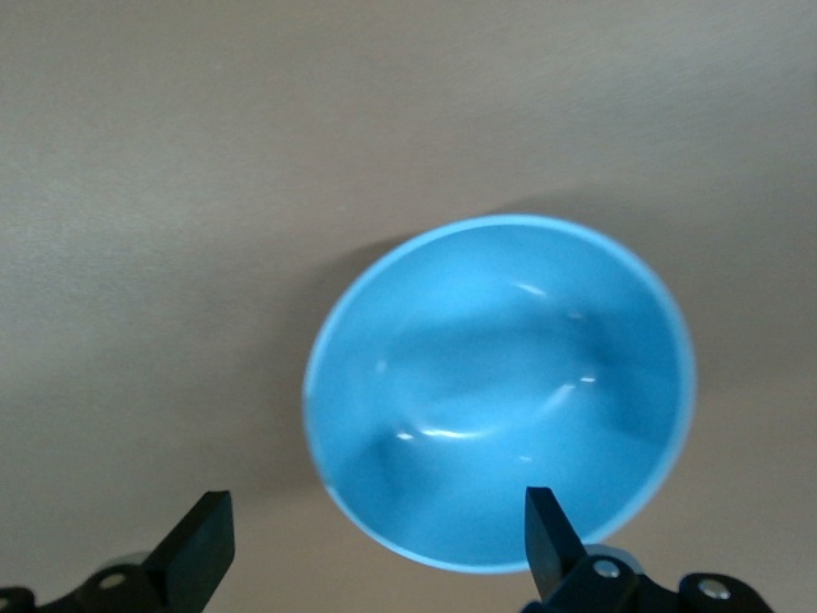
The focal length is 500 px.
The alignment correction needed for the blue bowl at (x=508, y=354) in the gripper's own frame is 5.1 centimeters to the right and 4.0 centimeters up.
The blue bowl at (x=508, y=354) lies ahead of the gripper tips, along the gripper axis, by 5.1 centimeters.
